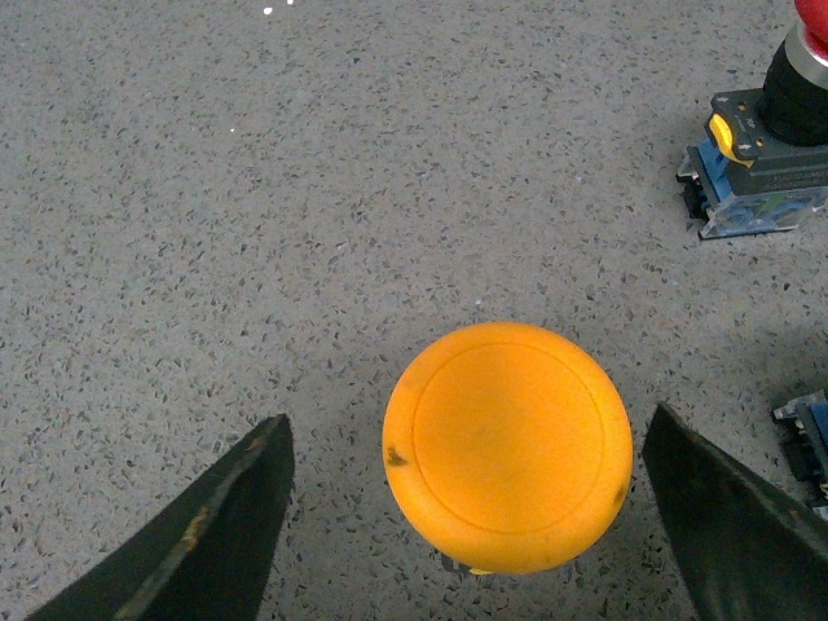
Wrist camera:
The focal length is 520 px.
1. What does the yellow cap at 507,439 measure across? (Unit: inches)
That'd be about 1.5 in.
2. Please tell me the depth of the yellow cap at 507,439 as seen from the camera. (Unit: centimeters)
The yellow cap at 507,439 sits about 7.8 cm away.
